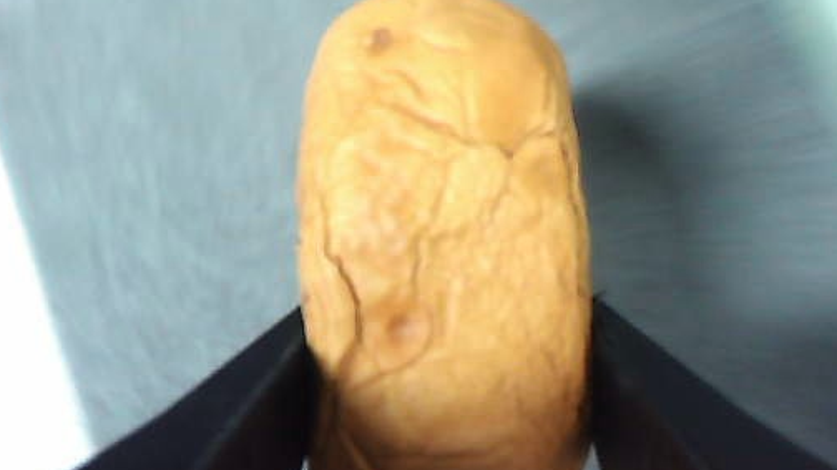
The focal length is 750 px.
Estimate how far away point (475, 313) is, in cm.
10.2
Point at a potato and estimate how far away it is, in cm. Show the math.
Pixel: (442, 253)
Opposite edges: (299, 270), (588, 259)
Size in the image = √((588 - 299)² + (270 - 259)²) = 289 px
Real size ≈ 4.2 cm
Depth = focal length × real size / size in the image = 750 × 4.2 / 289 = 10.9 cm
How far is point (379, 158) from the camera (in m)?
0.11
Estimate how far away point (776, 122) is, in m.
0.19
